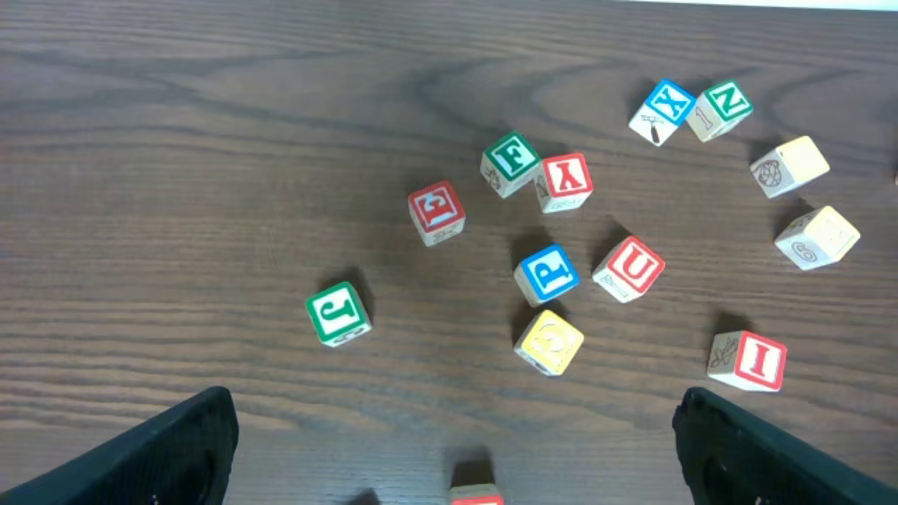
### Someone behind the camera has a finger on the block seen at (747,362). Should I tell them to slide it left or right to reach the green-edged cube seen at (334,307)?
left

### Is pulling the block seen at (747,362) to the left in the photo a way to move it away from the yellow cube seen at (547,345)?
no

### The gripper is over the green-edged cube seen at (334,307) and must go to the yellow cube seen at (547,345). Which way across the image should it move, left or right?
right

